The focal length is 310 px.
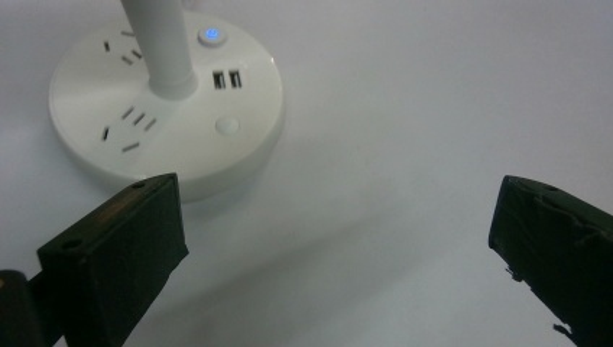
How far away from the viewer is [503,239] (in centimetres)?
8.4

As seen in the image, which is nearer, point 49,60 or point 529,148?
point 49,60

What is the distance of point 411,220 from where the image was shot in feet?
0.623

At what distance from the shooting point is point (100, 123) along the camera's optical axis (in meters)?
0.150

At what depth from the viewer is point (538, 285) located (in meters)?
0.074

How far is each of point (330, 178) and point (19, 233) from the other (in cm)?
16.0

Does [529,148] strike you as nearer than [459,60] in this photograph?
Yes

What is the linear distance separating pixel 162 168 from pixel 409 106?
0.172 metres

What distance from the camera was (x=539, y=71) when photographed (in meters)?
0.277

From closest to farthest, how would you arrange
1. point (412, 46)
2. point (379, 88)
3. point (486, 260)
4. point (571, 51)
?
point (486, 260) < point (379, 88) < point (412, 46) < point (571, 51)

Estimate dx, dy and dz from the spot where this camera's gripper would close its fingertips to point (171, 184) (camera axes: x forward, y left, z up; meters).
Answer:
(-0.032, 0.045, 0.005)

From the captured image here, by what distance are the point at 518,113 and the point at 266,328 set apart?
245 mm

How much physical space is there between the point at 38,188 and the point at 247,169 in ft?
0.355

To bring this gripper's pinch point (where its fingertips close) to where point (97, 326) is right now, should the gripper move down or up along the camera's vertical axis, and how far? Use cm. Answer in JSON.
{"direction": "down", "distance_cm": 2.1}

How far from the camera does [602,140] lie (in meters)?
0.253

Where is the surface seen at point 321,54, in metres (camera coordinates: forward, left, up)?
(0.237, -0.011, 0.090)

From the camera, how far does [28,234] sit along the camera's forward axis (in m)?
0.150

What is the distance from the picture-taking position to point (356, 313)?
0.161 m

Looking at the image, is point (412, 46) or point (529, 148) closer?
point (529, 148)

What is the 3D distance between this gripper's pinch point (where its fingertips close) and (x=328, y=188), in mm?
76

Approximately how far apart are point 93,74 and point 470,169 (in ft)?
0.769

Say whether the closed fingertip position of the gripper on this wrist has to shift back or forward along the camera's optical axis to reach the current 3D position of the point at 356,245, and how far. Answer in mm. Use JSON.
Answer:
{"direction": "forward", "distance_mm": 63}

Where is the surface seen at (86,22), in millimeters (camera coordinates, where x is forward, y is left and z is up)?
(212, 151, 103)

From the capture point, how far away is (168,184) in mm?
81

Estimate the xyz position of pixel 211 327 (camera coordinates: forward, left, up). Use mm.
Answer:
(147, 45, -72)

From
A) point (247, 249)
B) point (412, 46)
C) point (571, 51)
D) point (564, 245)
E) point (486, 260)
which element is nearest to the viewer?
point (564, 245)

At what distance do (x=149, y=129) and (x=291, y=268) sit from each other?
0.327ft
